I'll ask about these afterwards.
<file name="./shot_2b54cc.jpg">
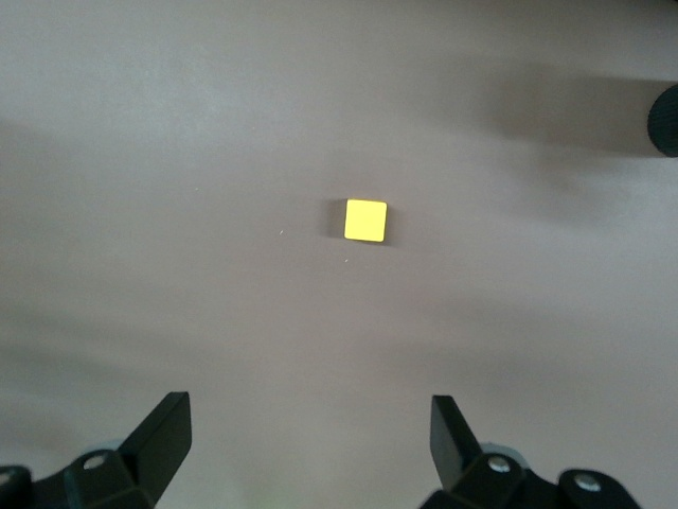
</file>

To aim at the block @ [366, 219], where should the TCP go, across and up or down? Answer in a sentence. Move the gripper 46 millimetres right and 63 millimetres up.
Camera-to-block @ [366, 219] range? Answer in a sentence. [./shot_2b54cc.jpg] It's roughly 520 millimetres from the lens.
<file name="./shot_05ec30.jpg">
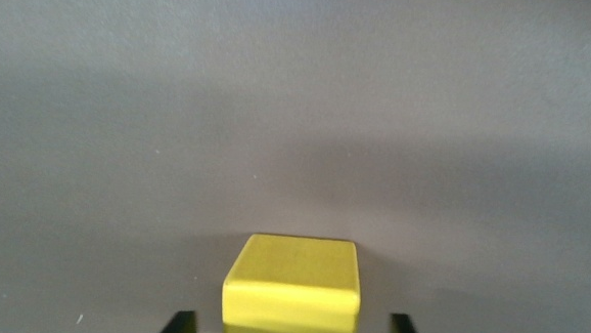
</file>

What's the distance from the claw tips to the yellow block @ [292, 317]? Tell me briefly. Something like 22 millimetres.
